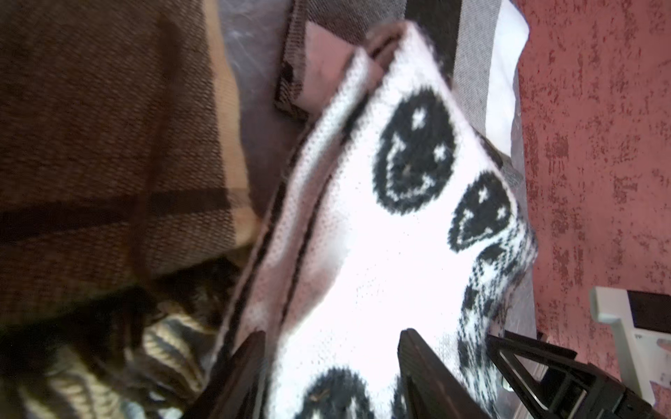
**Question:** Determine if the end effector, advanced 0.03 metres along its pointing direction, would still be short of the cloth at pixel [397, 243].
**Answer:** yes

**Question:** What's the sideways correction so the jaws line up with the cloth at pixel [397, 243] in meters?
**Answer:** Probably 0.037 metres to the right.

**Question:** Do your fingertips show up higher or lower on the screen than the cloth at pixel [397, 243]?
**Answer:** In the image, the fingertips appear lower than the cloth at pixel [397, 243].

